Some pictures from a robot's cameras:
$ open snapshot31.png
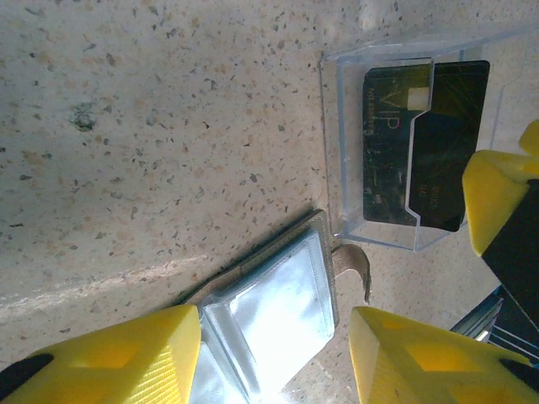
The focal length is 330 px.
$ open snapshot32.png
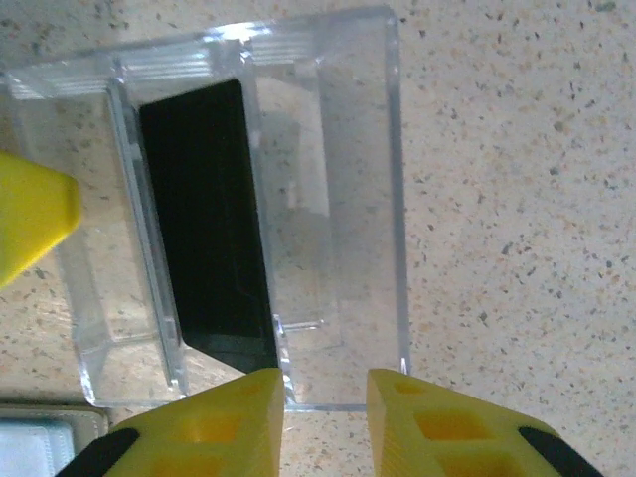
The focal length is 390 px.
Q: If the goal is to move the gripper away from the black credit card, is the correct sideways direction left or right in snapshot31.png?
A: left
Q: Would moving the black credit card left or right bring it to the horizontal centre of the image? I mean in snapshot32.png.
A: right
